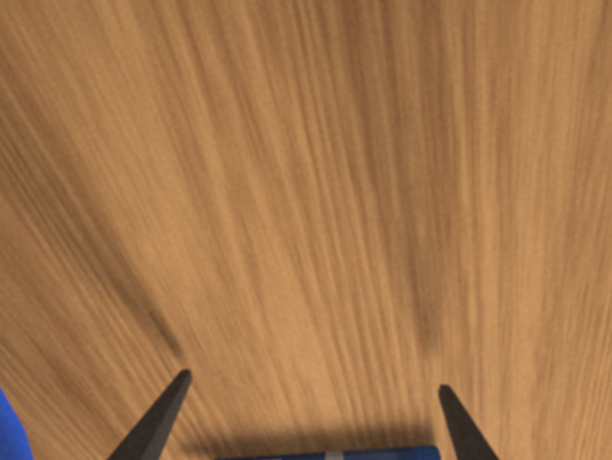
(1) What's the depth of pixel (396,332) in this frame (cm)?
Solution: Maybe 10.5 cm.
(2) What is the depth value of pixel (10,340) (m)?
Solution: Pixel (10,340) sits about 0.112 m away.
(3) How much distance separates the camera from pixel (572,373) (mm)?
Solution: 110 mm or so.
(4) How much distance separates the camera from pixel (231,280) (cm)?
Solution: The camera is 9.9 cm from pixel (231,280).
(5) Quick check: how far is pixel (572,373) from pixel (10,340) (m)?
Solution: 0.194 m
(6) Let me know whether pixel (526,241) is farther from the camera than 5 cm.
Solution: yes
